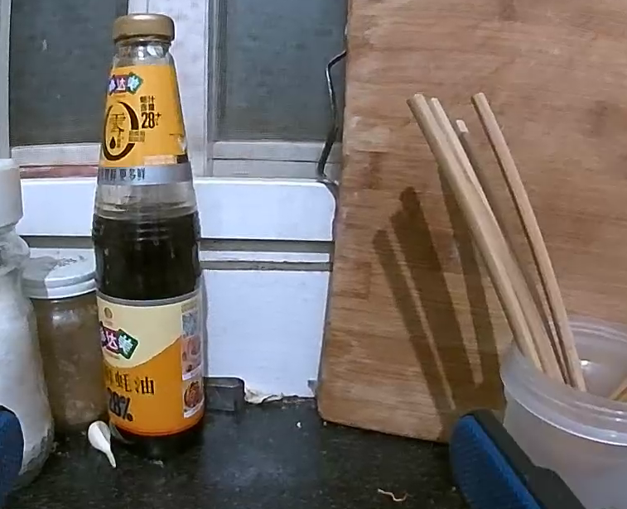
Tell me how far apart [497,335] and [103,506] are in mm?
242

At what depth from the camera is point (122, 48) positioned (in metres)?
0.232

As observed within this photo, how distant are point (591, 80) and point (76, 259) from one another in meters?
0.335

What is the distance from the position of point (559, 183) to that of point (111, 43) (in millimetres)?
303

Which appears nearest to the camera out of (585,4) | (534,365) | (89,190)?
(534,365)

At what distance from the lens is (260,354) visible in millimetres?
346

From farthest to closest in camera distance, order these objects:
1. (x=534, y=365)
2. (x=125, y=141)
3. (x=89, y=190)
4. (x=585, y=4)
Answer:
(x=89, y=190), (x=585, y=4), (x=125, y=141), (x=534, y=365)

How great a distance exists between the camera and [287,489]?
26.0 centimetres

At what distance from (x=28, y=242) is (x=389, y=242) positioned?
0.246m

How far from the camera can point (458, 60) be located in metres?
0.284

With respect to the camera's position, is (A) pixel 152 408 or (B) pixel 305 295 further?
(B) pixel 305 295

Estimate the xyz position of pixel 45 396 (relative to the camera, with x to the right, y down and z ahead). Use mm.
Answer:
(-146, 80, 247)

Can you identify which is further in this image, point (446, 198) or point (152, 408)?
point (446, 198)

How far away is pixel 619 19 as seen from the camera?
0.251 metres

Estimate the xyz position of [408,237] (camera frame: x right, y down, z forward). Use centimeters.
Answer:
(5.7, -1.0, 30.1)

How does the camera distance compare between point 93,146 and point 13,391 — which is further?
point 93,146

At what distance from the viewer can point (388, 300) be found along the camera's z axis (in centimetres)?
30.8

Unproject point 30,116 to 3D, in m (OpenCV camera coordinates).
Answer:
(-0.202, -0.103, 0.319)

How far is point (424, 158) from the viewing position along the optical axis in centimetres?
29.5

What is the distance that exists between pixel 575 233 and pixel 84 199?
313 mm

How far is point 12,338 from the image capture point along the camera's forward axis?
0.703 ft

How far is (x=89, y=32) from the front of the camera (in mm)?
308

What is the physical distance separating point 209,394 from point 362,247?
0.468 feet
